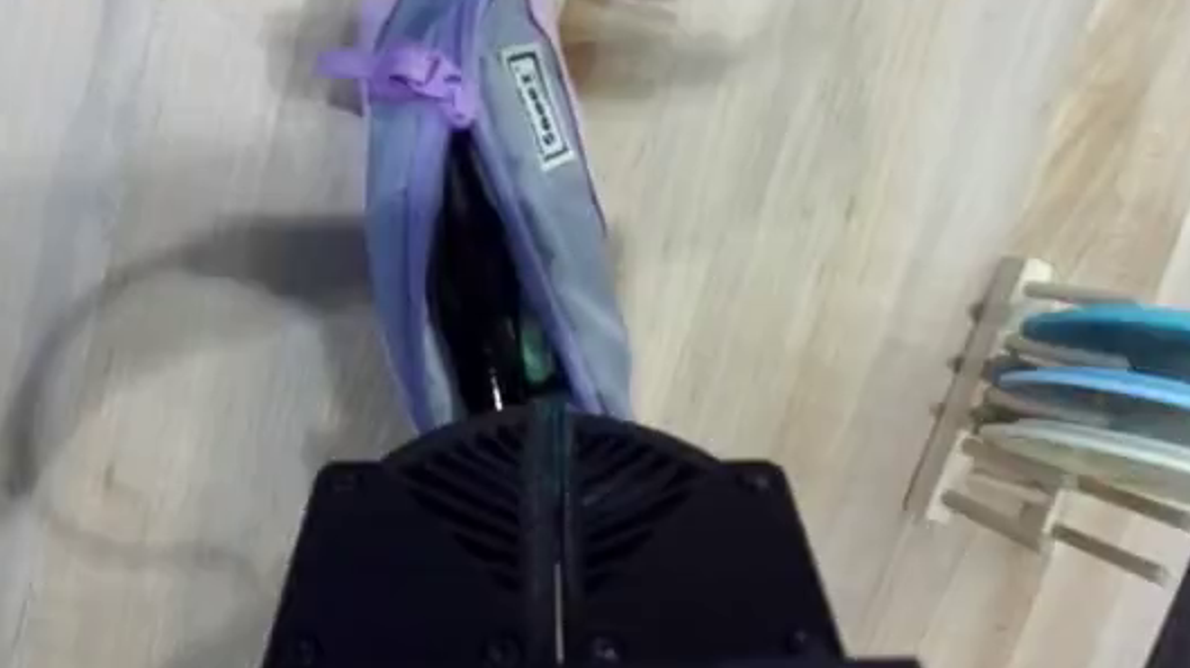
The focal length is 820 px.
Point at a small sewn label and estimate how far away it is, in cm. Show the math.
Position in the image: (525, 64)
Endpoints: (519, 47), (558, 164)
Size in the image = sqrt((558 - 519)^2 + (164 - 47)^2) = 123 px
Real size ≈ 4.0 cm
Distance from the camera = focal length * real size / size in the image = 820 * 4.0 / 123 = 26.7 cm
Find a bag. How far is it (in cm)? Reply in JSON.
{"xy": [455, 61], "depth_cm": 22.7}
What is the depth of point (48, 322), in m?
0.305
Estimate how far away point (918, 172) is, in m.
0.365
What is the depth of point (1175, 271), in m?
0.403
